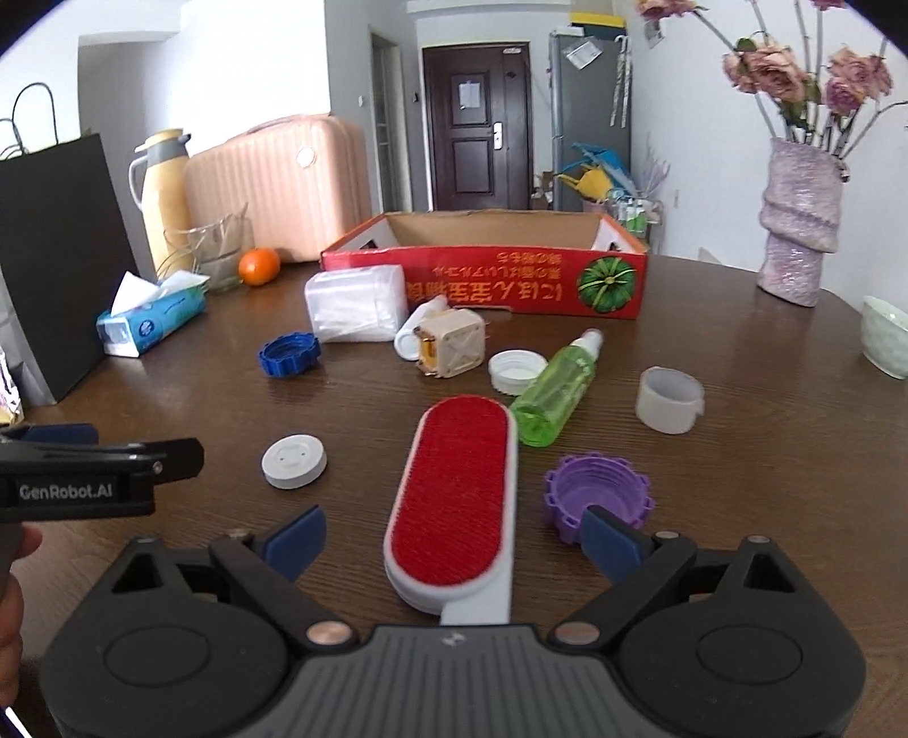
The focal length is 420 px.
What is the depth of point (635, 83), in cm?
194.9
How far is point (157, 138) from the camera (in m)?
0.51
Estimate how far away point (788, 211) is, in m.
0.39
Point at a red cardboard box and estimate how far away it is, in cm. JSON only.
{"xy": [488, 277], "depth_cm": 38.7}
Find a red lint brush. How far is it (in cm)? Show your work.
Pixel: (454, 500)
Endpoints: (393, 506), (516, 512)
Size in the image = √((516 - 393)² + (512 - 506)²) = 123 px
Actual size ≈ 5.5 cm
Depth = focal length × actual size / size in the image = 420 × 5.5 / 123 = 18.8 cm
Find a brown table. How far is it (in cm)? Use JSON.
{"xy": [738, 511], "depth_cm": 19.4}
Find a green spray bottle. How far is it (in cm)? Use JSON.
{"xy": [554, 397], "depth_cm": 24.5}
